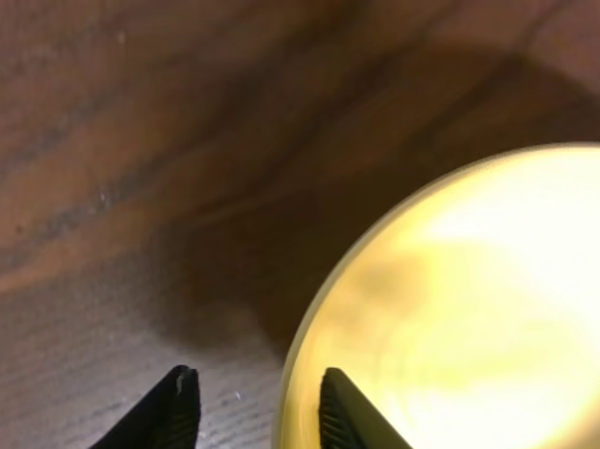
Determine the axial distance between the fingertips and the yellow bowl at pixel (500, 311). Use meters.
0.03
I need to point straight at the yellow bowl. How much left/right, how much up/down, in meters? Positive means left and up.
-0.07, 0.00
